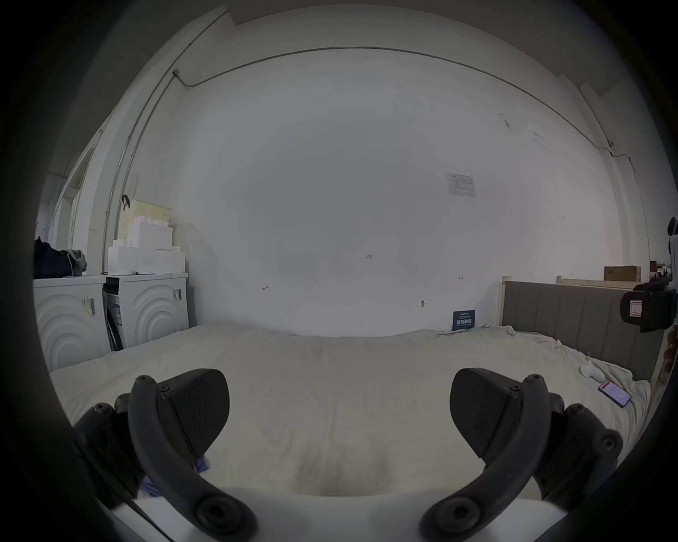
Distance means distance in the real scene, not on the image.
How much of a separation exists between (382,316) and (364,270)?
0.30m

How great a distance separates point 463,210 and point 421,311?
0.73 metres

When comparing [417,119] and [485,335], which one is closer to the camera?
[485,335]

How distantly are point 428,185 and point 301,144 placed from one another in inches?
35.57

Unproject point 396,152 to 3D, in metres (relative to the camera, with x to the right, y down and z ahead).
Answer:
(0.379, -0.794, 1.154)

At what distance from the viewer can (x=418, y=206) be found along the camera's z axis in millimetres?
1151

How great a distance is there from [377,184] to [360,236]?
35.4 cm

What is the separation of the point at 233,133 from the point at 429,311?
1.98 m

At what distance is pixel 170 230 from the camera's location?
1010 millimetres

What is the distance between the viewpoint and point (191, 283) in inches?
49.52

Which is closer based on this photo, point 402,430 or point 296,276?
point 402,430

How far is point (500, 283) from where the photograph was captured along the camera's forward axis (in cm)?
109.0

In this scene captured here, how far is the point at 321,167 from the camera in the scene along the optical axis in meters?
1.19

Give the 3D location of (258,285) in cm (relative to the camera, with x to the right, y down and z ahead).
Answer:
(-52.2, 9.3, 121.7)

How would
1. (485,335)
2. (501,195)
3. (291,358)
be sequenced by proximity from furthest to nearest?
(501,195), (485,335), (291,358)

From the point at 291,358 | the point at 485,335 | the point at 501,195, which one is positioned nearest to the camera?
the point at 291,358

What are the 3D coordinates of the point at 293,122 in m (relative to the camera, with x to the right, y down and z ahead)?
(-0.343, -1.115, 1.197)

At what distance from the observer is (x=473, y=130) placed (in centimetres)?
109.9

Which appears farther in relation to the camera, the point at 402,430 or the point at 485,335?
the point at 485,335

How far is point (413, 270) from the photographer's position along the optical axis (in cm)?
115.7

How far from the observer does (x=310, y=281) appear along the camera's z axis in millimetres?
1195

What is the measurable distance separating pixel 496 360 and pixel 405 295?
649 millimetres

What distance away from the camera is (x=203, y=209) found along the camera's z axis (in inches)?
49.07
